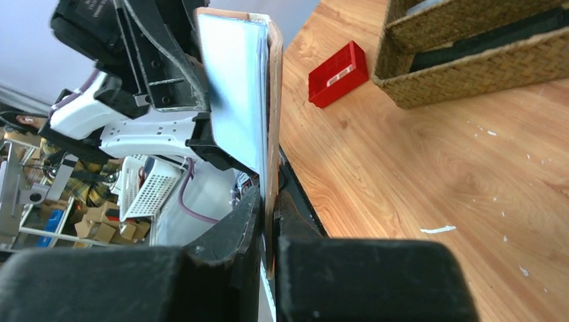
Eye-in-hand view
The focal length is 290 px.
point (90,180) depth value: 1.349 m
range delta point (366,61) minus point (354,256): 0.414 m
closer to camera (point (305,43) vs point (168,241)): point (305,43)
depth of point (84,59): 0.639 m
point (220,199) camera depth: 0.666 m
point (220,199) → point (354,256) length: 0.655 m
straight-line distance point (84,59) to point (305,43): 0.495 m
